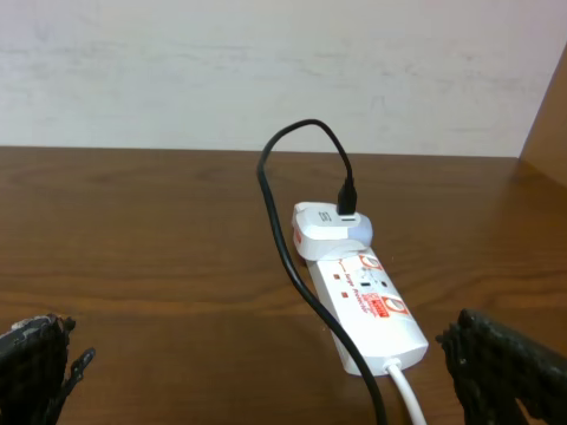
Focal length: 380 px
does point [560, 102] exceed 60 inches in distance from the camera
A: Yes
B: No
B
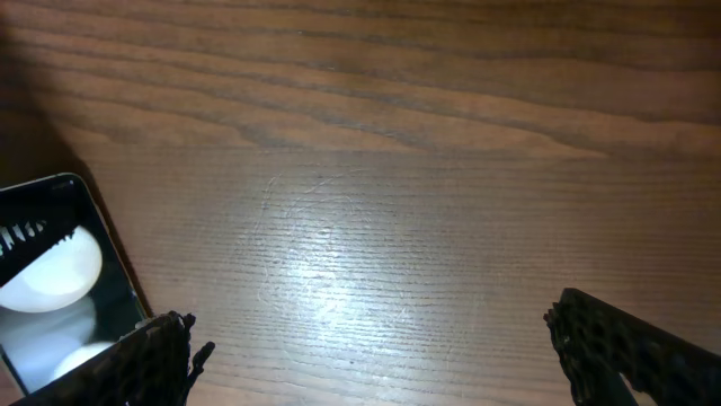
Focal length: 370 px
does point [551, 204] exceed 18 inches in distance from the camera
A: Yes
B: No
B
